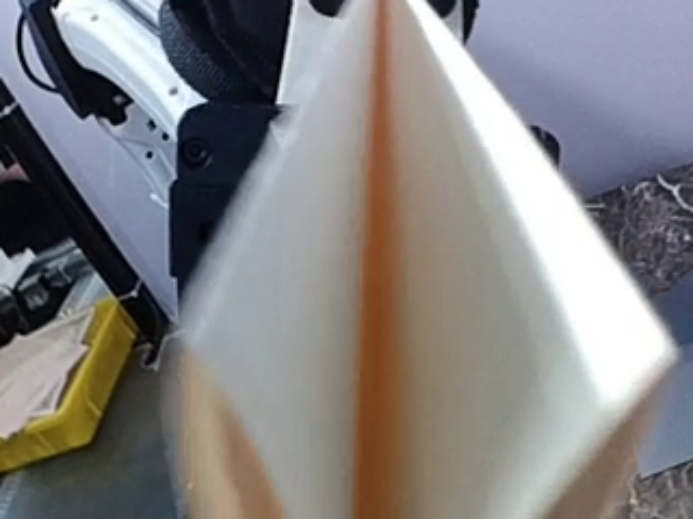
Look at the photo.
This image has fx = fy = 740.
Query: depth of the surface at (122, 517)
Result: 68.4 cm
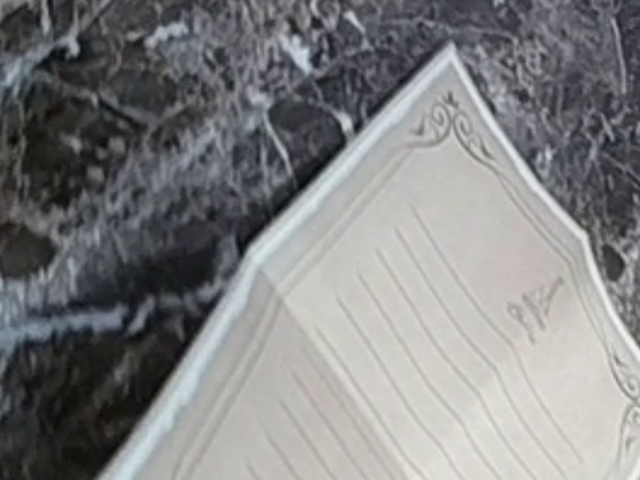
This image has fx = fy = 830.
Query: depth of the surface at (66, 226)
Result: 20.8 cm
